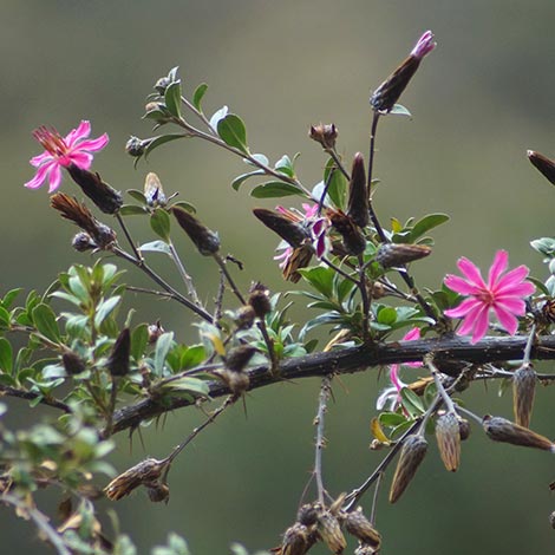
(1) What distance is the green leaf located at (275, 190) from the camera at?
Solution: 0.540m
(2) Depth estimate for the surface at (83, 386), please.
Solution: 0.458m
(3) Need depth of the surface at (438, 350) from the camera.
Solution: 0.501m
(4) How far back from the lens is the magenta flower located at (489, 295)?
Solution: 0.477m
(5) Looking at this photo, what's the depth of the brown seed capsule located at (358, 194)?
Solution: 0.470m
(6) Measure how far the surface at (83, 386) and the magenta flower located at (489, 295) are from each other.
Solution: 0.136m
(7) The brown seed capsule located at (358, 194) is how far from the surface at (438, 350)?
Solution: 0.068m
